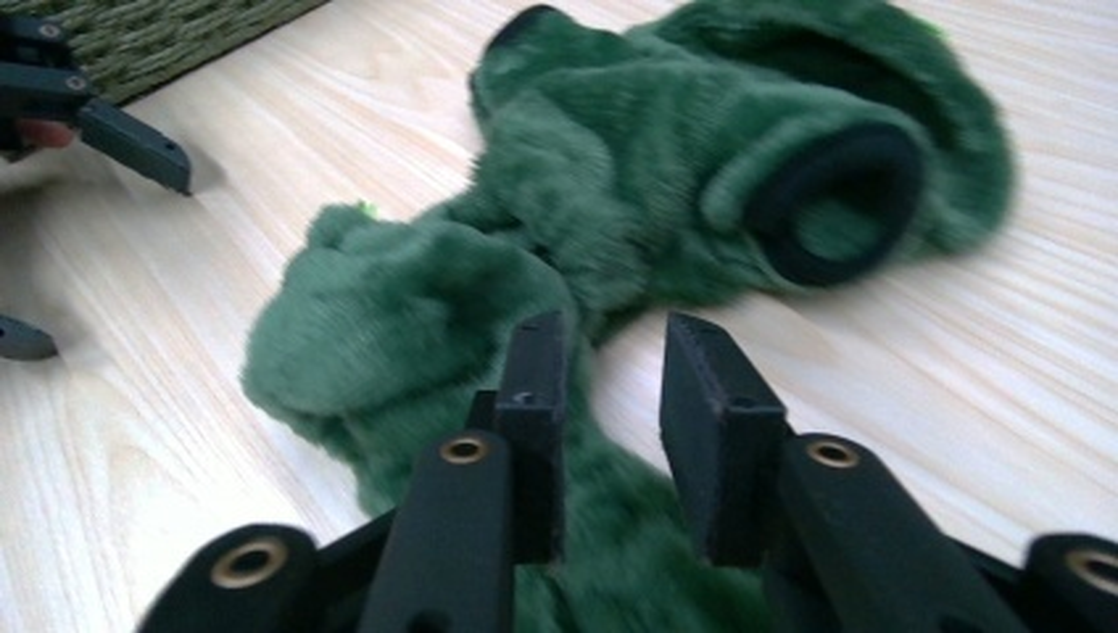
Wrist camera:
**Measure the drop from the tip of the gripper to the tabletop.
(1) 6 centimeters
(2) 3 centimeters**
1

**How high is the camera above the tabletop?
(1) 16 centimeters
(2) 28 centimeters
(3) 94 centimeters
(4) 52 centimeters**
1

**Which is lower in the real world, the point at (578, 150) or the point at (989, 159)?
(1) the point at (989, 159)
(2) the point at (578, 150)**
1

